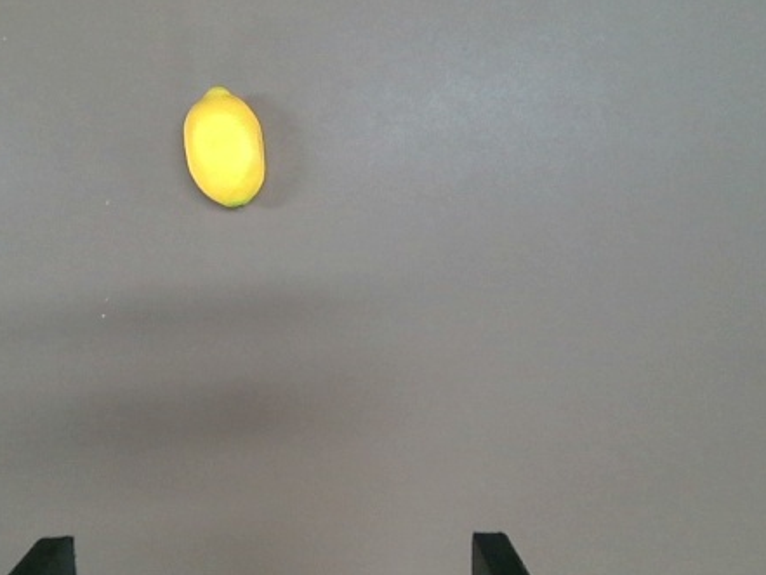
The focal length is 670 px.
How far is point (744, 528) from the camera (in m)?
0.587
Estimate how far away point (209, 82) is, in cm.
54.7
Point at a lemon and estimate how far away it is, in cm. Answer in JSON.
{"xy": [223, 141], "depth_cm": 50.0}
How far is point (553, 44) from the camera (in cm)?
52.7
